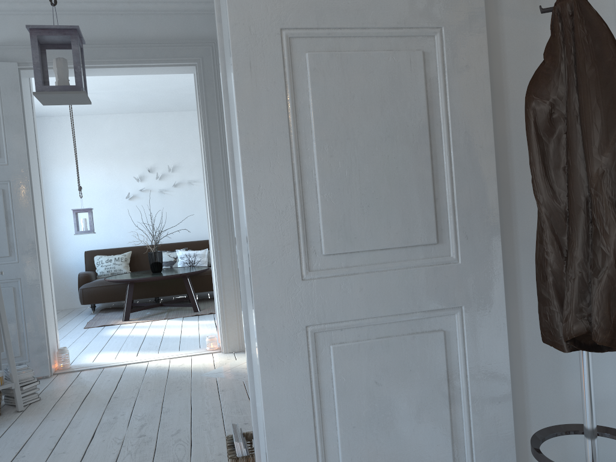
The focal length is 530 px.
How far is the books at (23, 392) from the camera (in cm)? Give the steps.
Edges: (1, 392), (39, 388)
True size ≈ 24.3 cm
Size in pixels = sqrt((39 - 1)^2 + (392 - 388)^2) = 38 px
Distance = focal length * true size / size in pixels = 530 * 24.3 / 38 = 338.9 cm
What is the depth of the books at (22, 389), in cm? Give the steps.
Edges: (1, 391), (37, 387)
True size ≈ 23.1 cm
Size in pixels = sqrt((37 - 1)^2 + (391 - 387)^2) = 36 px
Distance = focal length * true size / size in pixels = 530 * 23.1 / 36 = 340.1 cm
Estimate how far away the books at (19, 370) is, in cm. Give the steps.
Edges: (3, 370), (33, 370)
True size ≈ 18.9 cm
Size in pixels = 33 - 3 = 30 px
Distance = focal length * true size / size in pixels = 530 * 18.9 / 30 = 333.9 cm
